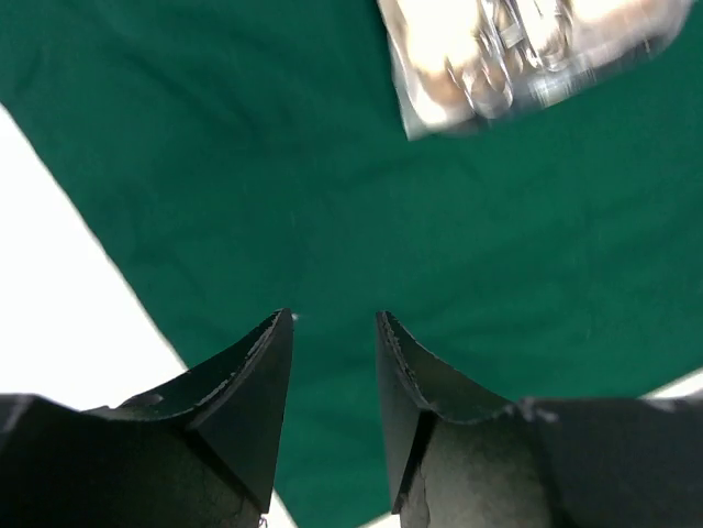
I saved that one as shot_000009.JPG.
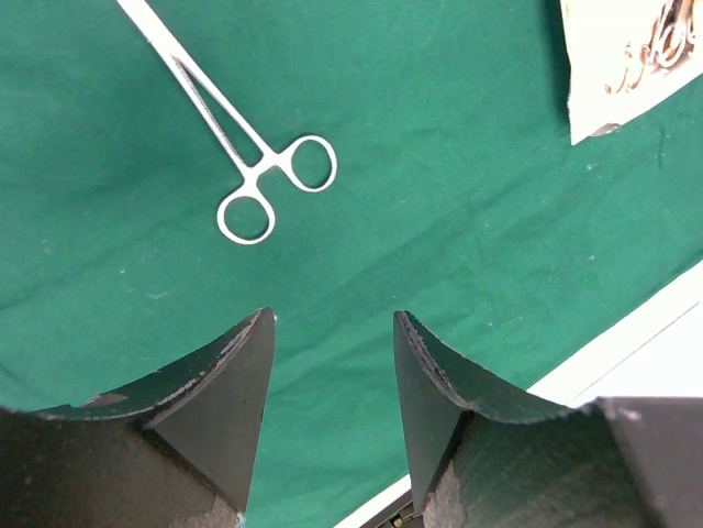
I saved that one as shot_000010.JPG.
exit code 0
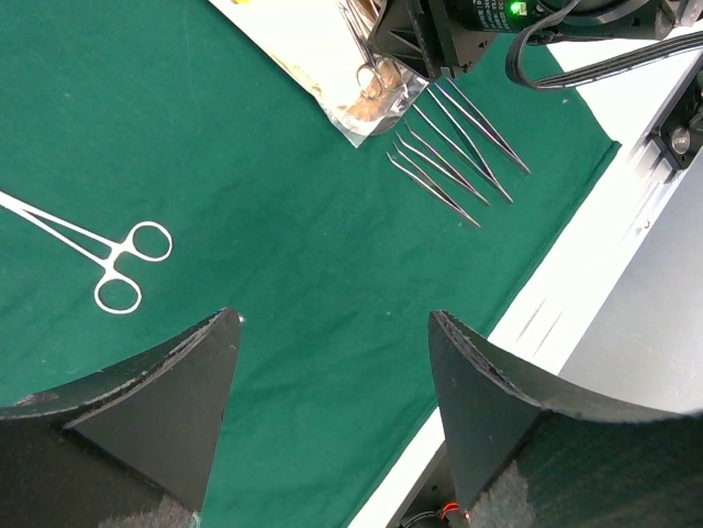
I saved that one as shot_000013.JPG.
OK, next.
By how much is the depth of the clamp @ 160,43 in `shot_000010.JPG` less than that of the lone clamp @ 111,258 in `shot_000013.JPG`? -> 12.8cm
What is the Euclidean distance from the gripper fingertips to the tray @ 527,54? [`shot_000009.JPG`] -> 20.0cm
